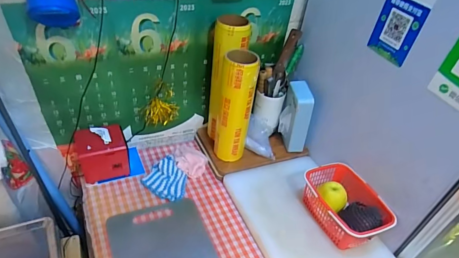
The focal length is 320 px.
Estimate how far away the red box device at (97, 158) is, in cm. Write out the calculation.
Opposite edges: (87, 128), (99, 181)
True span ≈ 15.7 cm
Span in pixels = √((99 - 87)² + (181 - 128)²) = 54 px
Depth = focal length · true span / span in pixels = 320 · 15.7 / 54 = 93.0 cm
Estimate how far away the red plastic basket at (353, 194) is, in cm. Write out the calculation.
Opposite edges: (311, 168), (371, 239)
True span ≈ 24.6 cm
Span in pixels = √((371 - 311)² + (239 - 168)²) = 93 px
Depth = focal length · true span / span in pixels = 320 · 24.6 / 93 = 84.6 cm
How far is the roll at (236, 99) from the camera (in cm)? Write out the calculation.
Opposite edges: (244, 49), (228, 162)
True span ≈ 31.9 cm
Span in pixels = √((244 - 228)² + (162 - 49)²) = 114 px
Depth = focal length · true span / span in pixels = 320 · 31.9 / 114 = 89.5 cm
